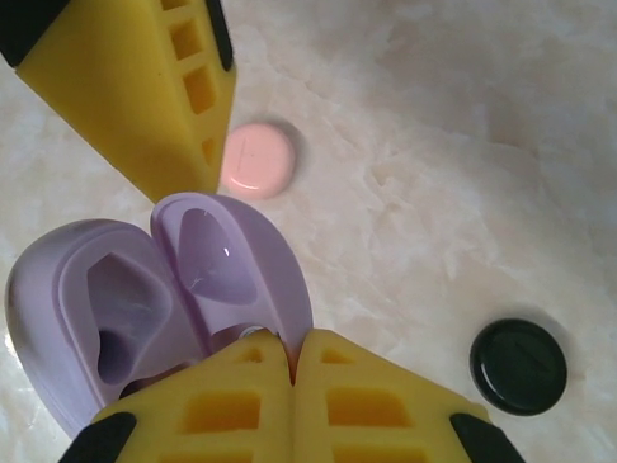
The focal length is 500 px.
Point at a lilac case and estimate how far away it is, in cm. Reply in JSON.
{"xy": [116, 307], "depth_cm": 8.2}
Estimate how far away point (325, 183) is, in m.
0.32
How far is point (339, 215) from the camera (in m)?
0.31
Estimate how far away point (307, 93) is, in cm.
33.8
